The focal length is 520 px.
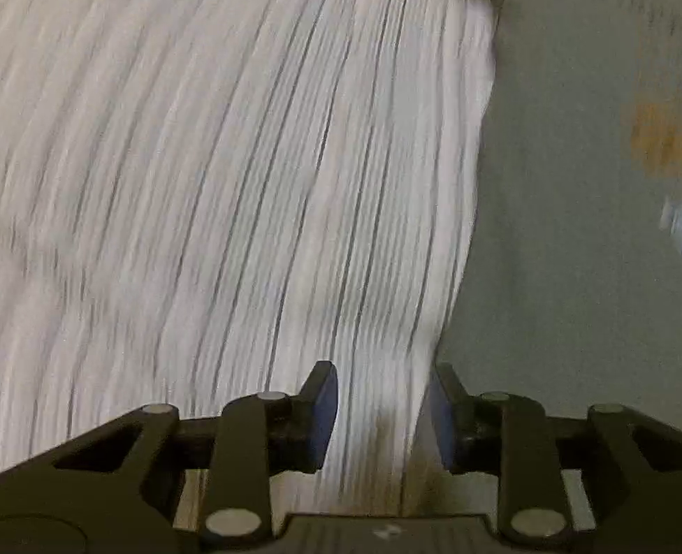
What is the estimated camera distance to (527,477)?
7.2cm

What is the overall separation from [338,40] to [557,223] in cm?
16.0

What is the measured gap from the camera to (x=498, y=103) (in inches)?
10.84

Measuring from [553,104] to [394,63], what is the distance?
99 mm

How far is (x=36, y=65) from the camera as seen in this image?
24.2 cm

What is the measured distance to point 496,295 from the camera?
0.792 ft

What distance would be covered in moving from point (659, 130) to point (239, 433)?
0.328m

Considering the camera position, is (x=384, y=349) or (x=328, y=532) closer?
(x=328, y=532)

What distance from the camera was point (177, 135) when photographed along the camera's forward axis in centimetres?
24.3

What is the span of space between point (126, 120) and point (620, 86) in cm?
30.5

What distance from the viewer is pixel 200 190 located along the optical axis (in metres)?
0.238

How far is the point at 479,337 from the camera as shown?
235mm

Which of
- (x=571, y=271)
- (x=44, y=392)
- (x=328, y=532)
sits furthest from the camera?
(x=571, y=271)

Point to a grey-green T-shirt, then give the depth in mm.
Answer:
(676, 193), 274 mm

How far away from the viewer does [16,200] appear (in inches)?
8.72

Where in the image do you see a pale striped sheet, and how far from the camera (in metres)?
(187, 151), 0.242 metres

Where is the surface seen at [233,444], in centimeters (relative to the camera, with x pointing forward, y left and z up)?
(8.6, 1.9, -2.9)

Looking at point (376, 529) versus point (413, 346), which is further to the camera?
point (413, 346)

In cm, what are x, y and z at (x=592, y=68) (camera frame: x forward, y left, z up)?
(29.5, -16.4, 13.9)
